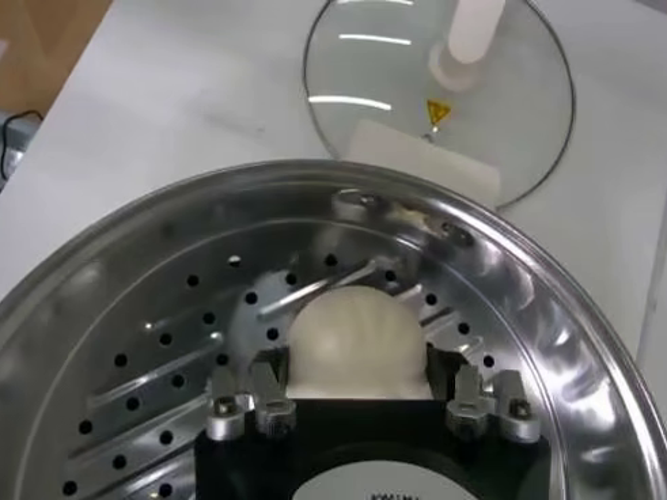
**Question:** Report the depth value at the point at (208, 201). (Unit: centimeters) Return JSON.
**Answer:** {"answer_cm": 18.7}

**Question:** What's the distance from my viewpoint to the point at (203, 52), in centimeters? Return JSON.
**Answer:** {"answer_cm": 44.2}

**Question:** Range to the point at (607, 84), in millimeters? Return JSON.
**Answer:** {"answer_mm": 476}

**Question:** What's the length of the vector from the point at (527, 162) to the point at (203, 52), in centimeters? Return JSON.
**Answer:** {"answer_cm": 34.3}

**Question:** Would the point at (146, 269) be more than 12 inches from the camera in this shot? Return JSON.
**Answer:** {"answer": false}

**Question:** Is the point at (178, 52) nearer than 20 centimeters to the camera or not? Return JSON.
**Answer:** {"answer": false}

